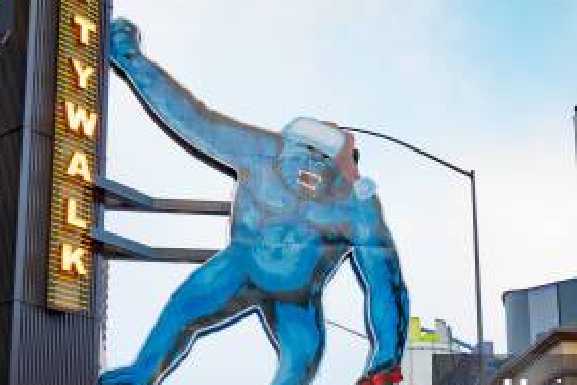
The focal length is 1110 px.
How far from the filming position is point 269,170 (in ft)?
89.2

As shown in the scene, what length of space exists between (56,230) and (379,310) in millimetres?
8106

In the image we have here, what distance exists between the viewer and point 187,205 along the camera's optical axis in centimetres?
2883

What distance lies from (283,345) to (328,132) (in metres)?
5.82

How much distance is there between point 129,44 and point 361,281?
8181 mm

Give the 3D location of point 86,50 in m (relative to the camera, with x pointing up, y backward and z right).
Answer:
(3.64, -29.09, -5.18)

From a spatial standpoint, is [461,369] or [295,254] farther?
[461,369]

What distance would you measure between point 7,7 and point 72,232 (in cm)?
1797

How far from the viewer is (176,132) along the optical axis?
89.2ft

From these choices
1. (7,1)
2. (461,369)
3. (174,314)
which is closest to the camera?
(7,1)

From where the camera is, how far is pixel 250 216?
26.6 m

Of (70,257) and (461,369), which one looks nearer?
(70,257)

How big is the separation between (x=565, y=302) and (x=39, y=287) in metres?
34.2

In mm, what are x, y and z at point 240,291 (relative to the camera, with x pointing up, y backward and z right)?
(-2303, -25674, -1114)

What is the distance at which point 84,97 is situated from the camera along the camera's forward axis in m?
28.6

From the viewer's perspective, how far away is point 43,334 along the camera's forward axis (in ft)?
86.8

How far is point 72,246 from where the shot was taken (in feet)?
89.3

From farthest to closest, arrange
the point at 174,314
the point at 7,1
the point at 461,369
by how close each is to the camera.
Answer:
1. the point at 461,369
2. the point at 174,314
3. the point at 7,1

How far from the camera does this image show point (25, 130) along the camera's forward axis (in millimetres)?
27363

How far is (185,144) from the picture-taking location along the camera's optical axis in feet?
89.3

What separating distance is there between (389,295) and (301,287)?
8.29 ft

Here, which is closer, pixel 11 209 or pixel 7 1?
pixel 7 1

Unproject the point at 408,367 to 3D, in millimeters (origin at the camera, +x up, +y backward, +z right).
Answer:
(-11637, -73074, 7968)
